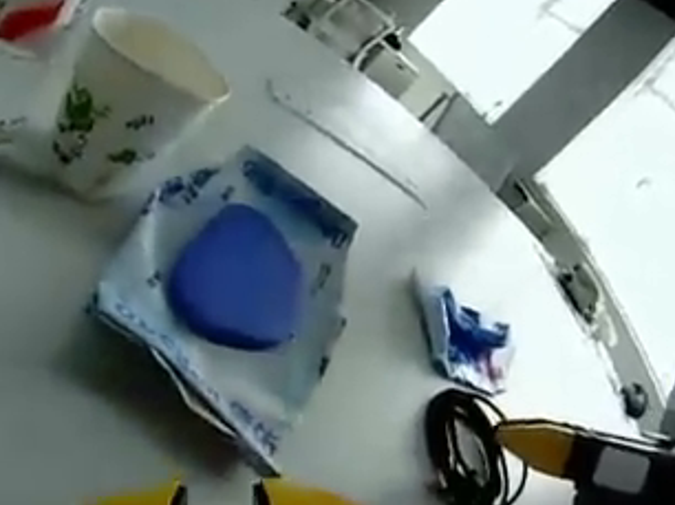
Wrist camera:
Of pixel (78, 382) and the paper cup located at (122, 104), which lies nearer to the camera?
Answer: pixel (78, 382)
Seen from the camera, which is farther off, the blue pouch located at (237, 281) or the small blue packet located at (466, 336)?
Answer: small blue packet
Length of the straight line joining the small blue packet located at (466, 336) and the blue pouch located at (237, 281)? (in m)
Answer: 0.25
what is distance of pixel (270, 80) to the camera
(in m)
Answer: 0.55
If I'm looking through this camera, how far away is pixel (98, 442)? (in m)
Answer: 0.14
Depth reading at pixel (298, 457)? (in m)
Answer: 0.20
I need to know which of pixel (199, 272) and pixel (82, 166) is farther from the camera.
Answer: pixel (199, 272)
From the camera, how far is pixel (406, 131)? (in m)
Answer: 0.98
